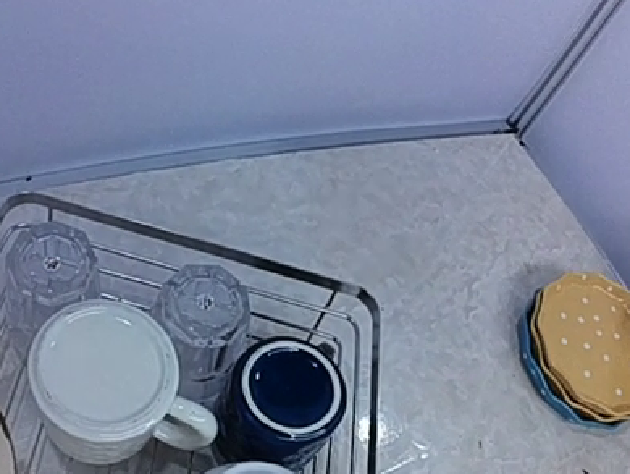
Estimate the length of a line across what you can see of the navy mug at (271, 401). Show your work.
Actual size ≈ 8.5 cm
Opposite edges: (221, 396), (345, 409)
Apparent size = √((345 − 221)² + (409 − 396)²) = 125 px
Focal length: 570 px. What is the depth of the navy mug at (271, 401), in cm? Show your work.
Depth = focal length × actual size ÷ apparent size = 570 × 8.5 ÷ 125 = 38.8 cm
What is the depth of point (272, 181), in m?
0.645
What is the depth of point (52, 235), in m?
0.379
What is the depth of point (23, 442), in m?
0.395
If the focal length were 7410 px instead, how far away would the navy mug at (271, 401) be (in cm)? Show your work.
Depth = focal length × actual size ÷ apparent size = 7410 × 8.5 ÷ 125 = 503.9 cm
